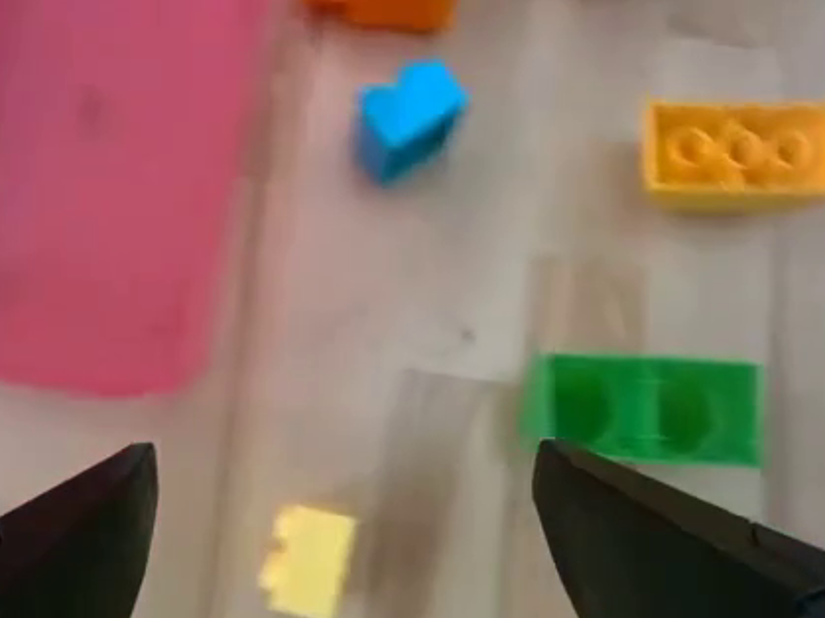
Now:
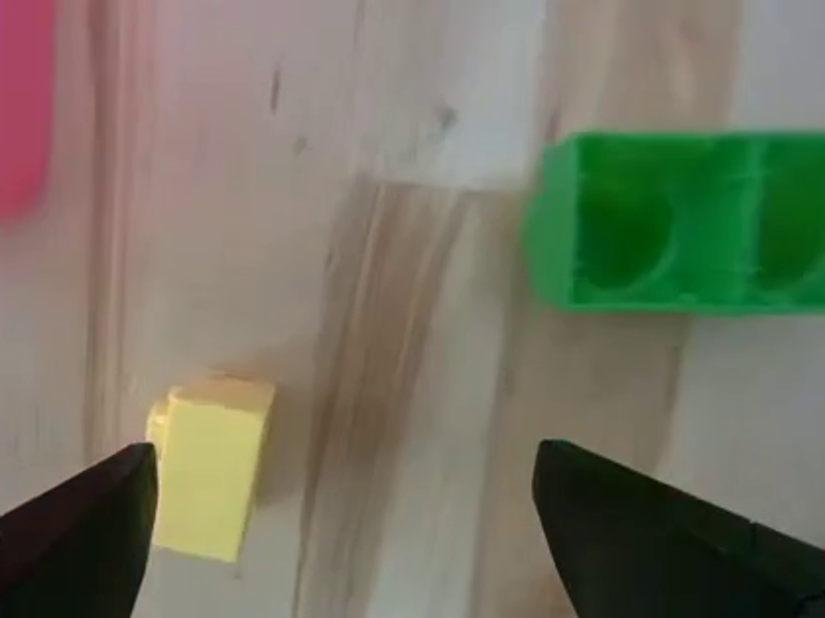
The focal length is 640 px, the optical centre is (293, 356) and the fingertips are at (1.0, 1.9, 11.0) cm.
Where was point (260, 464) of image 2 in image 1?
[347, 555]
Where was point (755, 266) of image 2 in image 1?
[662, 436]
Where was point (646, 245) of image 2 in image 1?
[597, 420]
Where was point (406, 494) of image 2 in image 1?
[442, 592]
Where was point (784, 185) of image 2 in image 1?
[675, 389]
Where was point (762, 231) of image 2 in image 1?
[663, 415]
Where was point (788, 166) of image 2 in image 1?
[676, 378]
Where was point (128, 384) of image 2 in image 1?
[249, 506]
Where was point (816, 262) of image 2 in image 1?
[704, 437]
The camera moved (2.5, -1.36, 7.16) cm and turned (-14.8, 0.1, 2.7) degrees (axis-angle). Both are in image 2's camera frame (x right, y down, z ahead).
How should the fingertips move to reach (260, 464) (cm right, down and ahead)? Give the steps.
In image 1: (347, 555)
Lens distortion: small
With the camera's turn undone = (347, 555) rotated by (14.8, -0.1, -2.7) degrees = (349, 381)
Parallax in x = 349 − 260 = 89 px
Pixels from centre = 349 − 293 = 56 px
Depth = (focal length × move right − pixels from centre × move ahead) ÷ parallax = (640 × 2.5 − 56 × 7.16) ÷ 89 = (1600 − 400.96) ÷ 89 = 1199.04 ÷ 89 = 13.5 cm
Right of the camera = (x − centre x) × depth ÷ focal length = (260 − 293) × 13.5 ÷ 640 = -0.7 cm
Down from the camera = (y − centre y) × depth ÷ focal length = (464 − 356) × 13.5 ÷ 640 = 2.3 cm
From the fingertips = (right, down, depth) − fingertips = (-0.7, 2.3, 13.5) − (1.0, 1.9, 11.0) = (-1.7, 0.4, 2.5) cm
Between the fingers? no
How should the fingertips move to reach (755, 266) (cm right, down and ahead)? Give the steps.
In image 1: (662, 436)
Lens distortion: small
With the camera's turn undone = (662, 436) rotated by (14.8, -0.1, -2.7) degrees = (662, 252)
Parallax in x = 662 − 755 = -93 px
Pixels from centre = 662 − 293 = 369 px
Depth = (focal length × move right − pixels from centre × move ahead) ÷ parallax = (640 × 2.5 − 369 × 7.16) ÷ (-93) = (1600 − 2642.04) ÷ (-93) = -1042.04 ÷ (-93) = 11.2 cm
Right of the camera = (x − centre x) × depth ÷ focal length = (755 − 293) × 11.2 ÷ 640 = 8.1 cm
Down from the camera = (y − centre y) × depth ÷ focal length = (266 − 356) × 11.2 ÷ 640 = -1.6 cm
From the fingertips = (right, down, depth) − fingertips = (8.1, -1.6, 11.2) − (1.0, 1.9, 11.0) = (7.1, -3.5, 0.2) cm
Between the fingers? no
